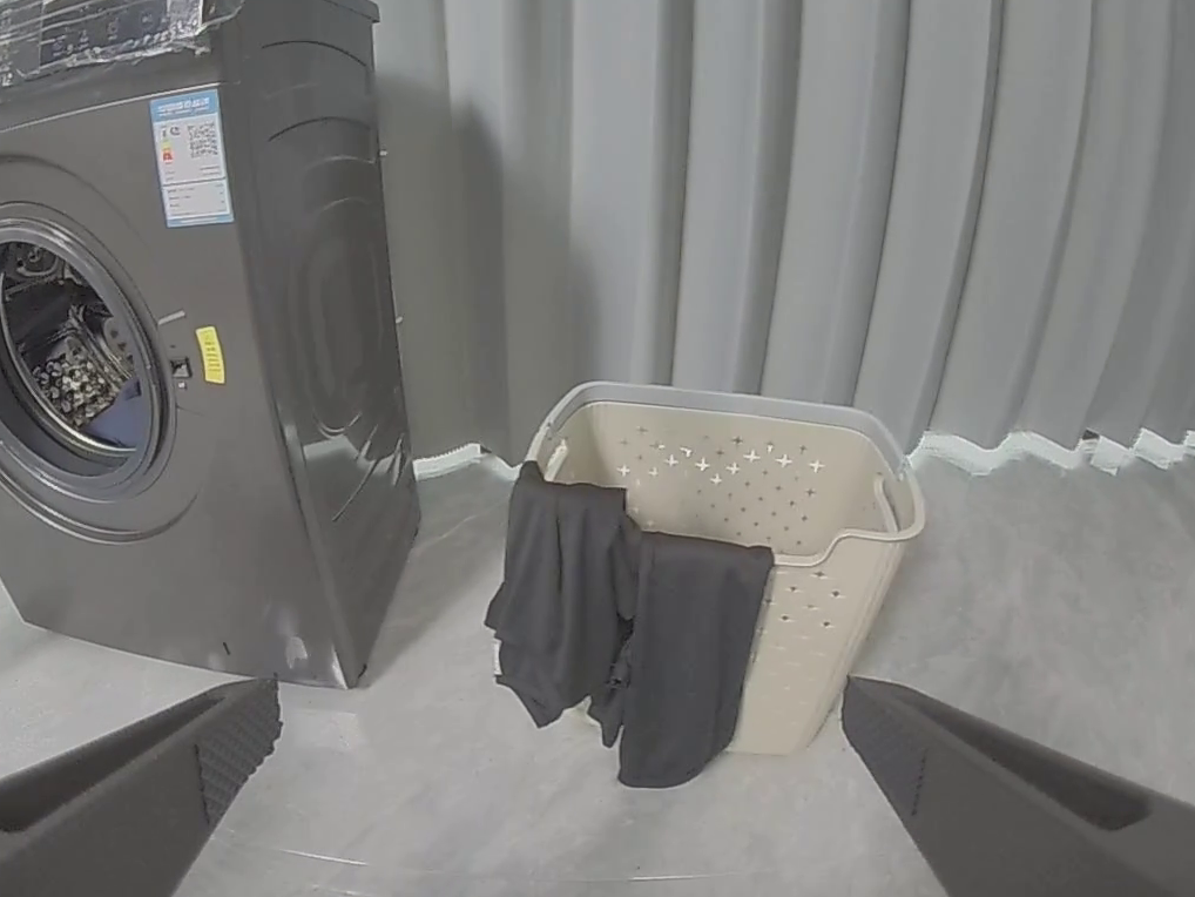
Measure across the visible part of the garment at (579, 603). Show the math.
Physical size ≈ 12.6 cm
Opposite edges: (502, 587), (632, 614)
Size in the image = √((632 − 502)² + (614 − 587)²) = 133 px
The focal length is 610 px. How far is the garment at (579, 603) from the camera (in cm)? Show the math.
Distance = focal length × physical size ÷ size in the image = 610 × 12.6 ÷ 133 = 57.8 cm
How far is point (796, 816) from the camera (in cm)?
55.7
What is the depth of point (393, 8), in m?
0.89
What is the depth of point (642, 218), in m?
1.02
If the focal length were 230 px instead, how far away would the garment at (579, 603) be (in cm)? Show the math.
Distance = focal length × physical size ÷ size in the image = 230 × 12.6 ÷ 133 = 21.8 cm
